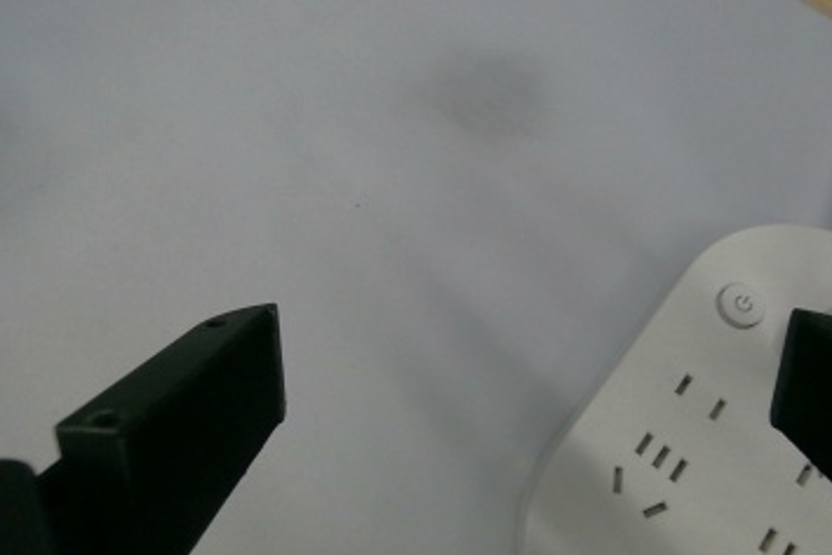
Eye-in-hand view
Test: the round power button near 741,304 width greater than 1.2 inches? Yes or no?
No

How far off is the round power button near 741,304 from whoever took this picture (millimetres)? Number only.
178

